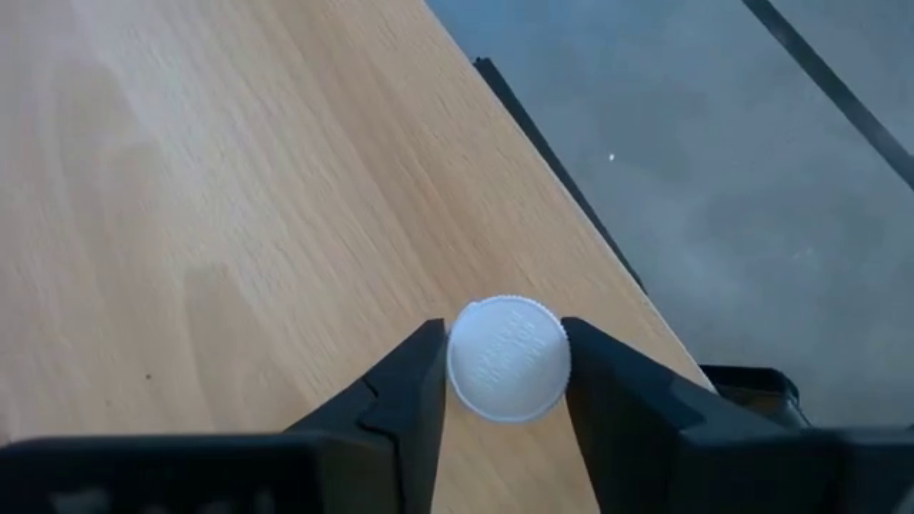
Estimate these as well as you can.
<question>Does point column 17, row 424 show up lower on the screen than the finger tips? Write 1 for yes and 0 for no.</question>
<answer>1</answer>
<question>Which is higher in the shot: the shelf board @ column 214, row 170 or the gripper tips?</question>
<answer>the shelf board @ column 214, row 170</answer>
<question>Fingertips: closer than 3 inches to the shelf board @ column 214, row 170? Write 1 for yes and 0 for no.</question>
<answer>0</answer>
